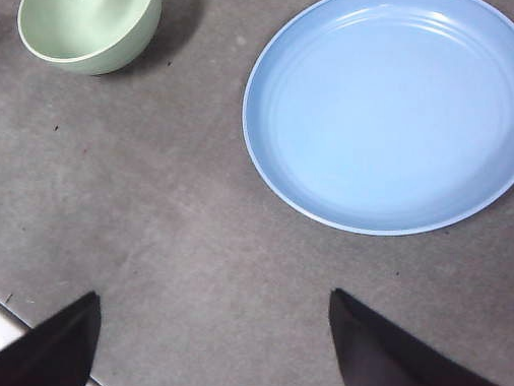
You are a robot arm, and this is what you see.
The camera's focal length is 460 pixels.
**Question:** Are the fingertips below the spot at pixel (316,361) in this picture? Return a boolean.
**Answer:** False.

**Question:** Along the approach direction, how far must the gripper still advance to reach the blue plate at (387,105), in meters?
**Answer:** 0.243 m along the approach axis.

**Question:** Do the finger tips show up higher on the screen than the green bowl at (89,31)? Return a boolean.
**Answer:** False.

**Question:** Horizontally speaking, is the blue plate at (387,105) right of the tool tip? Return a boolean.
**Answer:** True

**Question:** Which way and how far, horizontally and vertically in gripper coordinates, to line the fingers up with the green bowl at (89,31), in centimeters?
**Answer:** Shift 11.8 cm to the left and 5.9 cm up.

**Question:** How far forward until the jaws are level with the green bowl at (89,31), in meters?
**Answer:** 0.359 m from the fingertips.

